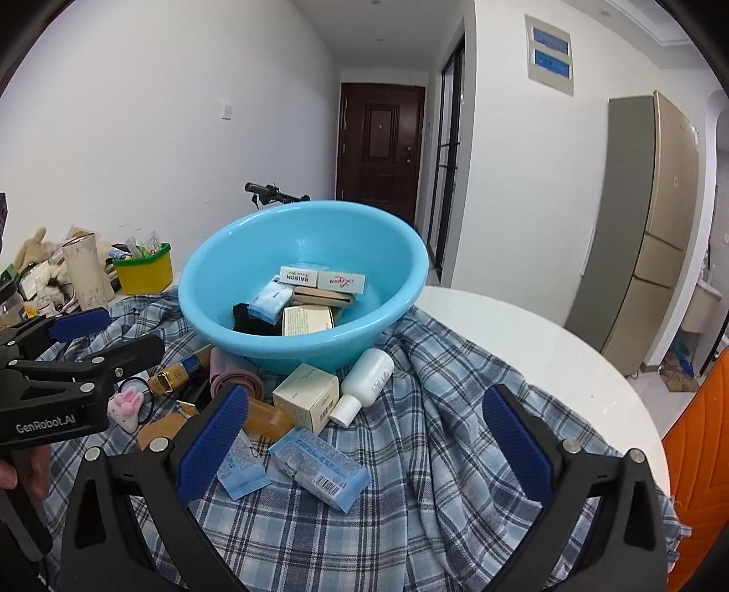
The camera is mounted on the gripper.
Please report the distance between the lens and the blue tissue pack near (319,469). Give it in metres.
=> 0.195 m
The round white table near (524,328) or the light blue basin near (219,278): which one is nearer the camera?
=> the light blue basin
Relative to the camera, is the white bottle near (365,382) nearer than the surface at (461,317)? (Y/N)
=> Y
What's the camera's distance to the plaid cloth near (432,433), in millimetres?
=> 238 mm
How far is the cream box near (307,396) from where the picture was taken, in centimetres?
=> 23.6 cm
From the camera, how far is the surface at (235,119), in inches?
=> 44.7 in
